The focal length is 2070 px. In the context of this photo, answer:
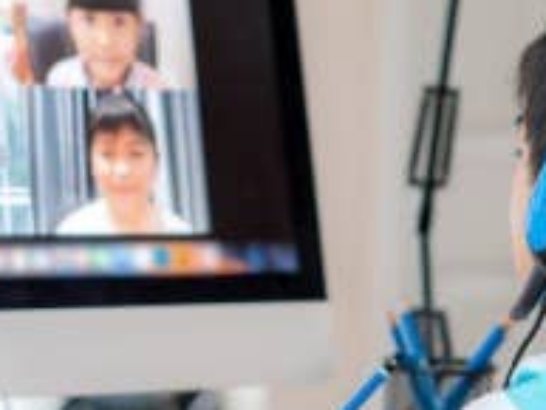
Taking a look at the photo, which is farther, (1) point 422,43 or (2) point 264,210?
(1) point 422,43

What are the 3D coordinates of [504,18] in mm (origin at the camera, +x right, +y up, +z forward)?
(336, 270, 2992)

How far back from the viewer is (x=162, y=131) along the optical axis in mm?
1584

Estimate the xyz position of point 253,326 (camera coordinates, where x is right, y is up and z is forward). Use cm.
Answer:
(-2, -9, 160)

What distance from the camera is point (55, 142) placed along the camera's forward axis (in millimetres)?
1530

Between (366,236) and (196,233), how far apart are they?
3.79 feet

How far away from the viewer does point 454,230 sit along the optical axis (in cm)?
298

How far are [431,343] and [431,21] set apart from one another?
105 cm

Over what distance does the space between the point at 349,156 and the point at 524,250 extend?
151cm

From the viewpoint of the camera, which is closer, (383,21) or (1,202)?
(1,202)

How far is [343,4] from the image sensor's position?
105 inches

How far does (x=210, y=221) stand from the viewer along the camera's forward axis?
1.59 meters

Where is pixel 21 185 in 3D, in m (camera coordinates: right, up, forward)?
(-0.18, 0.01, 1.51)

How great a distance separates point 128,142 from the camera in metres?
1.57

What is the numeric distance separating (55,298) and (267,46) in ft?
0.91

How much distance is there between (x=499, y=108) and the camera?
3.01 metres

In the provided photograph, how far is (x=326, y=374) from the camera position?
5.37 ft

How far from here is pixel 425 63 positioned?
2.85 meters

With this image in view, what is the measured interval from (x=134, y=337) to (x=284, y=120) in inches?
8.7

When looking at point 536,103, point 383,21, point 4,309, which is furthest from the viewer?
point 383,21

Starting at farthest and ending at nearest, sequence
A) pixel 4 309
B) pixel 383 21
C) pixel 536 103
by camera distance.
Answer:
pixel 383 21 → pixel 4 309 → pixel 536 103

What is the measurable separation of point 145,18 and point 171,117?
0.26 ft

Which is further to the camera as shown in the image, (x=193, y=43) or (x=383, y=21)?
(x=383, y=21)
